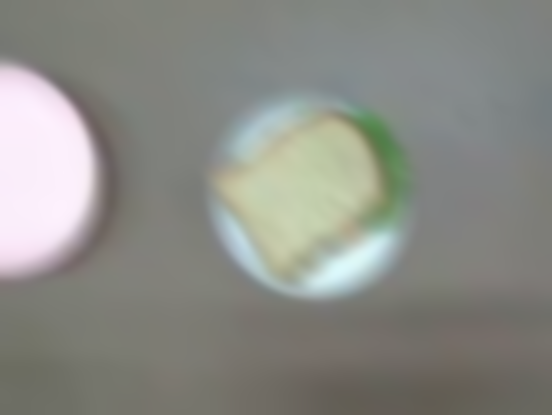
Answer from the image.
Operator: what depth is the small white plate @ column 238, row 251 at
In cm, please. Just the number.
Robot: 59.5
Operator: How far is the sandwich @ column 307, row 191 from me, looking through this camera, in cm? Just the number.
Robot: 53.3
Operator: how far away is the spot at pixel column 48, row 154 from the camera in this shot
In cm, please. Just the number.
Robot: 63.6
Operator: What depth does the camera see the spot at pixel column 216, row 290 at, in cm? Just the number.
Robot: 61.9
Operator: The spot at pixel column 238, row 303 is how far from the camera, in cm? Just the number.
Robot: 61.6
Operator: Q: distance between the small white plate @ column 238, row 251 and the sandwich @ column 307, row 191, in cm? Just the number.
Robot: 10.5
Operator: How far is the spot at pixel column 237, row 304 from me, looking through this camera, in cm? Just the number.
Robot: 61.6
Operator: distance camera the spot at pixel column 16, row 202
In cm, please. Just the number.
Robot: 64.4
